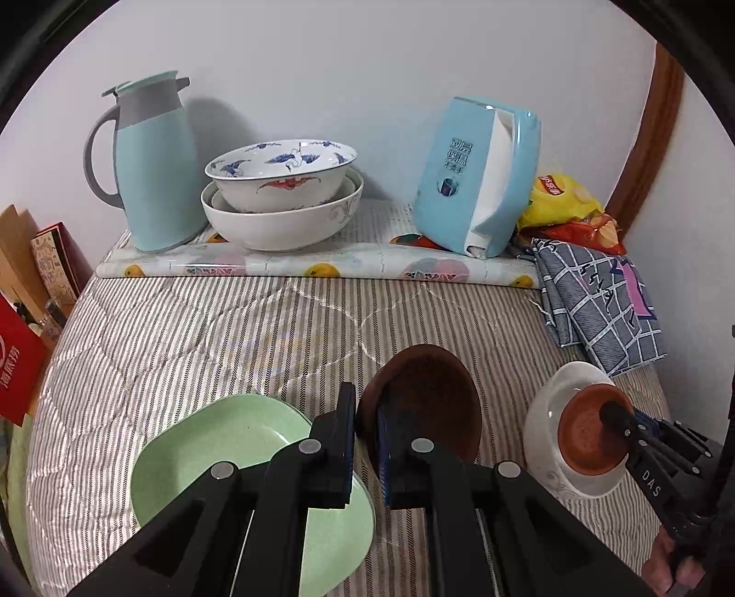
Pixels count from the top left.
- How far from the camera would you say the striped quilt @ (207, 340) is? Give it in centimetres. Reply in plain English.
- The striped quilt @ (207, 340) has a depth from the camera of 24.1 centimeters.
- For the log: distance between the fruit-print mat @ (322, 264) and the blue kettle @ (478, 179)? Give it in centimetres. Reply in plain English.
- The 3D distance between the fruit-print mat @ (322, 264) and the blue kettle @ (478, 179) comes to 19.8 centimeters.
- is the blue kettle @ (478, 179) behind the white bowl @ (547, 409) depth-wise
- yep
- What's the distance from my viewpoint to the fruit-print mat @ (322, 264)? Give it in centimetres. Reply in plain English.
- Along the camera's viewing axis, the fruit-print mat @ (322, 264) is 28.8 centimeters out.
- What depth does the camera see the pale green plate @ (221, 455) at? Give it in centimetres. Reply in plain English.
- The distance from the camera to the pale green plate @ (221, 455) is 16.7 centimeters.
